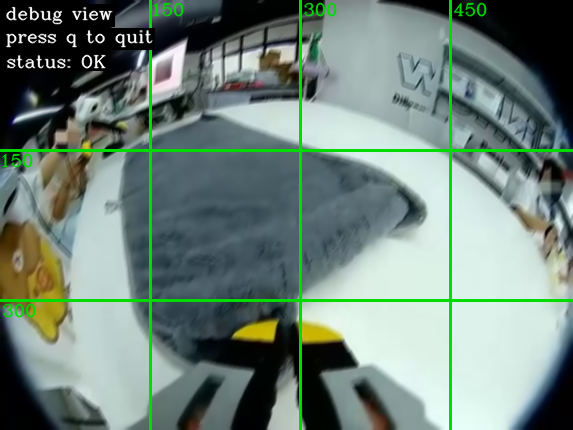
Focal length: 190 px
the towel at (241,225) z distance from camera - 19.0cm.
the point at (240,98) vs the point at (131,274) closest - The point at (131,274).
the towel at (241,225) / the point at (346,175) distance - 17.5cm.
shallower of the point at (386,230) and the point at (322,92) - The point at (386,230).
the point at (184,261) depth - 15.3cm.
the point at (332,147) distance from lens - 38.1cm.
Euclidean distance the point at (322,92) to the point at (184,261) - 290.1cm.
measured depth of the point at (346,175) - 26.7cm.
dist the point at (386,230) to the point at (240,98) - 242.9cm.
